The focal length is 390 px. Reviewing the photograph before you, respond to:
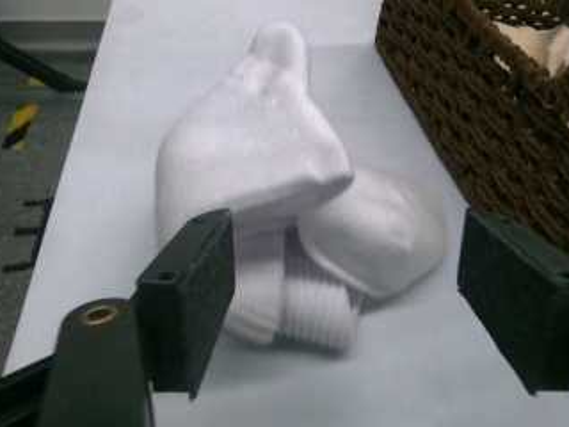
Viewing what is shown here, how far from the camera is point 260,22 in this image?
0.32m

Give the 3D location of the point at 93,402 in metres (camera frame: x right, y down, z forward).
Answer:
(-0.024, 0.024, 0.049)

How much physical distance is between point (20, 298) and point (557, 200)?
97.6cm

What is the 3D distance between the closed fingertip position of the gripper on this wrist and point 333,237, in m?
0.04

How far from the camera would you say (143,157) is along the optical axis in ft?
0.71

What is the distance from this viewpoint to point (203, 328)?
7.8 cm

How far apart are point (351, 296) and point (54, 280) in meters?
0.13

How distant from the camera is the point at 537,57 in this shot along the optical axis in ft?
0.83

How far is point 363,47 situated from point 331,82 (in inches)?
2.34

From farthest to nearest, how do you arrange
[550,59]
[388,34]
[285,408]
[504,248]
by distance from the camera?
[388,34] > [550,59] > [285,408] > [504,248]

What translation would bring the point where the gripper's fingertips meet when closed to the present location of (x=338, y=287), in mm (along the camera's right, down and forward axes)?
(6, 23, 44)

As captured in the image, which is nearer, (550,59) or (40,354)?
(40,354)

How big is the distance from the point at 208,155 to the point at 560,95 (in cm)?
13.6

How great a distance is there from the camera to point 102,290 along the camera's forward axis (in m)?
0.17

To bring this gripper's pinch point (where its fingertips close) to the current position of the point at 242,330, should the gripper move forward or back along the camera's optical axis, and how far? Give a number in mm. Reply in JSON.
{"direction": "forward", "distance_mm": 26}

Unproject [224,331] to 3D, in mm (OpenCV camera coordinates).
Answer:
(-24, 48, 157)

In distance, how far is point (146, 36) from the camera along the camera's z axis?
29.3 cm

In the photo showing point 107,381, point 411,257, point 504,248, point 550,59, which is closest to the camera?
point 107,381

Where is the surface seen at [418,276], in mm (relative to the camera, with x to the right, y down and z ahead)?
(61, 29, 171)

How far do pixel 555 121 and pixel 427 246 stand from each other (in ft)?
0.23

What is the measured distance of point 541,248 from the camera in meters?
0.08

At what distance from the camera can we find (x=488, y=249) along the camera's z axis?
0.09 metres

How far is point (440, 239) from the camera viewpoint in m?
0.18

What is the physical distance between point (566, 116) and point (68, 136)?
1.25 metres

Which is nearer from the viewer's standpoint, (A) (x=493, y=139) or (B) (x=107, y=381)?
(B) (x=107, y=381)

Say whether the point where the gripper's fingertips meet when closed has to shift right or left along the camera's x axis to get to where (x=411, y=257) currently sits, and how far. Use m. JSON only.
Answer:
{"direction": "right", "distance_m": 0.039}

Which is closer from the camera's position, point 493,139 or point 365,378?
point 365,378
